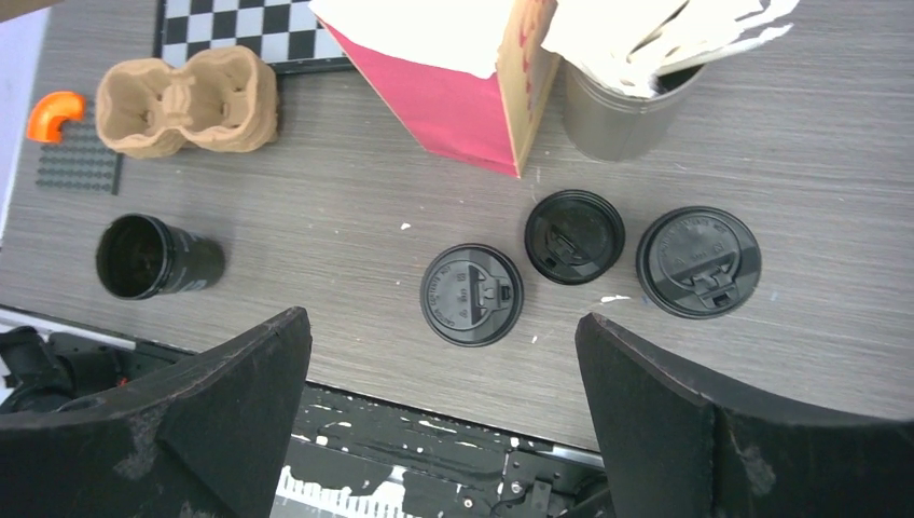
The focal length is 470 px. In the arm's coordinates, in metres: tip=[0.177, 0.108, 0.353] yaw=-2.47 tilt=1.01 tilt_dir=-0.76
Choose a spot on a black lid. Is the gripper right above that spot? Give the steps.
Black lid: pixel (700, 254)
Spot straight below the gripper: (514, 319)
Error right in the image ≈ 0.144 m
Error up in the image ≈ 0.049 m
Image right, in the arm's axes = (cos(yaw), sin(yaw)) = (cos(-2.47), sin(-2.47)) = (-0.783, -0.622)
Image up, in the arm's axes = (-sin(yaw), cos(yaw)) = (0.622, -0.783)
Move = error right × image right + error up × image up = 0.144 × (-0.783, -0.622) + 0.049 × (0.622, -0.783) = (-0.082, -0.128) m
New position = tip + move = (0.177, 0.108) + (-0.082, -0.128) = (0.095, -0.020) m
Length of the move = √((-0.082)² + (-0.128)²) = 0.152 m
Lined up (within 0.02 m)? 0.152 ≥ 0.02, so no
